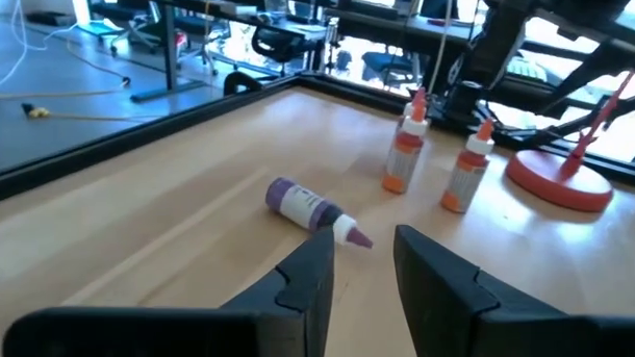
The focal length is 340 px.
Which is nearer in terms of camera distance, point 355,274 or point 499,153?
point 355,274

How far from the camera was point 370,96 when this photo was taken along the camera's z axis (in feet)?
2.469

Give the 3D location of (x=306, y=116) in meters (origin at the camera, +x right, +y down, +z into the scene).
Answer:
(-0.020, -0.117, 0.635)

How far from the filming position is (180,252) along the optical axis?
0.963ft

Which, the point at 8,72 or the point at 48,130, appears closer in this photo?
the point at 48,130

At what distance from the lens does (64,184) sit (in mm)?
348

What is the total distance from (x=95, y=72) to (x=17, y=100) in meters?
0.870

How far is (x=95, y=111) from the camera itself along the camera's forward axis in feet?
7.998

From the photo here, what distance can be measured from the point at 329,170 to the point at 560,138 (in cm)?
45.8

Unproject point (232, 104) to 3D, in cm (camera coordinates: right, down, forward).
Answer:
(-14.9, -13.0, 59.7)

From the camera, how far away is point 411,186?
460mm

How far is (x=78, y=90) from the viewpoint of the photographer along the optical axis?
2.714 meters

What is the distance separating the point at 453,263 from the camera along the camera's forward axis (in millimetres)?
75

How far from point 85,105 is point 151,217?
8.942 feet

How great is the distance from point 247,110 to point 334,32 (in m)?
0.612

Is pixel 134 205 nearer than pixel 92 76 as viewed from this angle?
Yes

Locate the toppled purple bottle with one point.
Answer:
(304,207)

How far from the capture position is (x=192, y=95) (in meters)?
3.036
